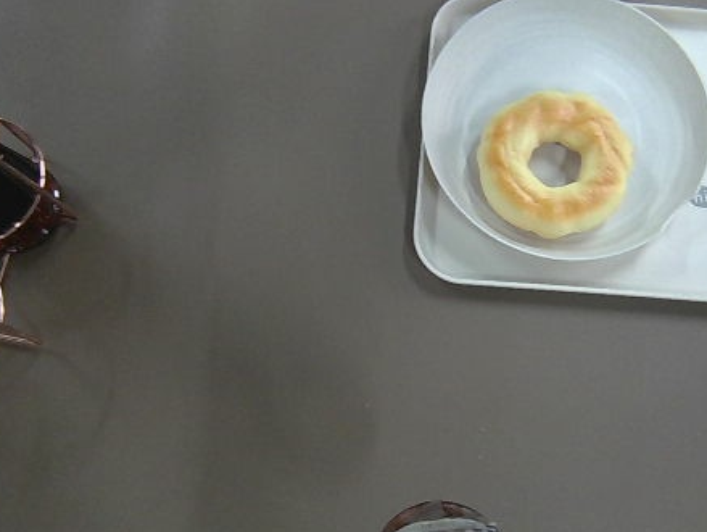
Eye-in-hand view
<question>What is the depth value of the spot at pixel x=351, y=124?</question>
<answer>Approximately 54.1 cm</answer>
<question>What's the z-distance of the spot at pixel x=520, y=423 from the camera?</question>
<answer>Approximately 47.7 cm</answer>
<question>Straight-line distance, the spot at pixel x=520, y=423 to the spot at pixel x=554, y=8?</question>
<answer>Approximately 29.5 cm</answer>
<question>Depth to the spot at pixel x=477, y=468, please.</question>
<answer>Approximately 47.1 cm</answer>
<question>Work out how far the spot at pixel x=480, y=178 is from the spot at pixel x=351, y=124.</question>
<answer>Approximately 10.1 cm</answer>
